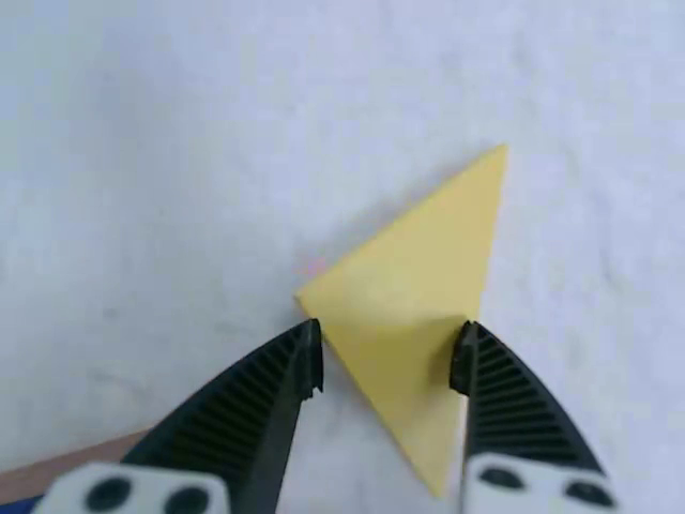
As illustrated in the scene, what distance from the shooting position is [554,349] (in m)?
0.148

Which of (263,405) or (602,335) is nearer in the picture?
(263,405)

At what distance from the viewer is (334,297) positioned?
0.447 ft

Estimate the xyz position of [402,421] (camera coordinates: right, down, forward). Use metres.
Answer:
(0.019, 0.049, 0.140)

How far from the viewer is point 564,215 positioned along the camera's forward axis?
14.7 centimetres

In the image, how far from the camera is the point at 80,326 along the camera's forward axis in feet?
0.545

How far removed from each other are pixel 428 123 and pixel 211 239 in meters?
0.077

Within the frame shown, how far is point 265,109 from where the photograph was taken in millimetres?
155

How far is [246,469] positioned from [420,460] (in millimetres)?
76

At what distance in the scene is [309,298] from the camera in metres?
0.136

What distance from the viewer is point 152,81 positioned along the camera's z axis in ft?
0.535

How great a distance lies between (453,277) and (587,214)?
45 mm

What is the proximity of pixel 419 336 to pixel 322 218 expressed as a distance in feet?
0.152

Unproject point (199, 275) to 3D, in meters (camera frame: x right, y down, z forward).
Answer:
(-0.044, 0.008, 0.157)

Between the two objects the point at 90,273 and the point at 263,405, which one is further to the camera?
the point at 90,273

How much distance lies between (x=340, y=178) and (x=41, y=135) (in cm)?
10.9

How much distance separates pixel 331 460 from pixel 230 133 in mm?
107

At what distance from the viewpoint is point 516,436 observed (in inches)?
3.44

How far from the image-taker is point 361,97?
149 mm

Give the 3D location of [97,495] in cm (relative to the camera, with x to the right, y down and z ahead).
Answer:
(-3.6, 3.7, 7.3)
